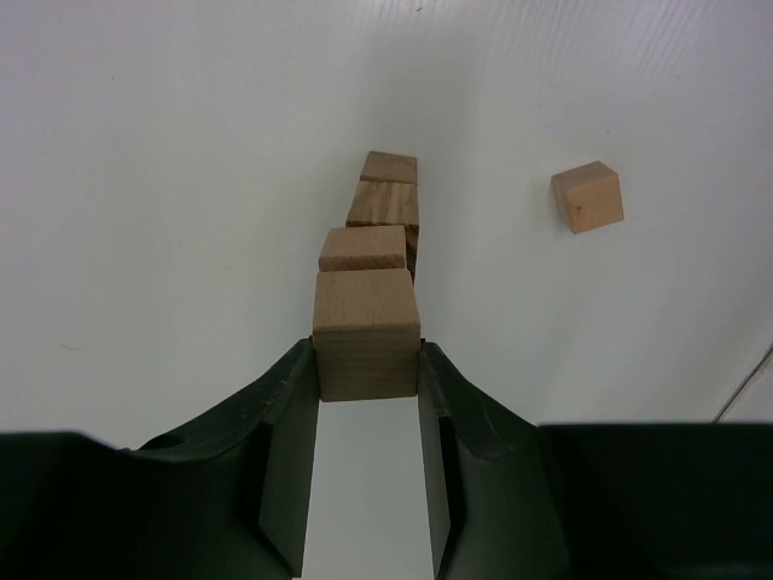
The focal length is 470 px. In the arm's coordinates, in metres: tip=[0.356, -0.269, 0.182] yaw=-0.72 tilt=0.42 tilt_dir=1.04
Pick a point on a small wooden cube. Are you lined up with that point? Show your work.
Small wooden cube: at (382, 204)
Where the gripper would land: (369, 349)
Offset right in the picture: about -0.003 m
Offset up in the picture: about 0.025 m
Picture right, in the arm's axes = (cos(yaw), sin(yaw)) = (cos(-0.72), sin(-0.72)) = (0.752, -0.659)
Picture up, in the arm's axes = (-sin(yaw), cos(yaw)) = (0.659, 0.752)
Move = offset right * picture right + offset up * picture up = -0.003 * (0.752, -0.659) + 0.025 * (0.659, 0.752) = (0.014, 0.021) m
New position = tip + move = (0.356, -0.269) + (0.014, 0.021) = (0.370, -0.248) m
Length of the move = sqrt(0.014^2 + 0.021^2) = 0.025 m
Lined up (within 0.02 m)? 0.025 >= 0.02, so no
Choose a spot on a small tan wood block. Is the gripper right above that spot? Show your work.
Small tan wood block: at (586, 190)
Where the gripper would land: (369, 349)
Offset right in the picture: about 0.106 m
Offset up in the picture: about 0.016 m
Picture right, in the arm's axes = (cos(yaw), sin(yaw)) = (cos(-0.72), sin(-0.72)) = (0.752, -0.659)
Picture up, in the arm's axes = (-sin(yaw), cos(yaw)) = (0.659, 0.752)
Move = offset right * picture right + offset up * picture up = 0.106 * (0.752, -0.659) + 0.016 * (0.659, 0.752) = (0.090, -0.058) m
New position = tip + move = (0.356, -0.269) + (0.090, -0.058) = (0.446, -0.327) m
Length of the move = sqrt(0.090^2 + (-0.058)^2) = 0.107 m
Lined up (within 0.02 m)? 0.107 >= 0.02, so no
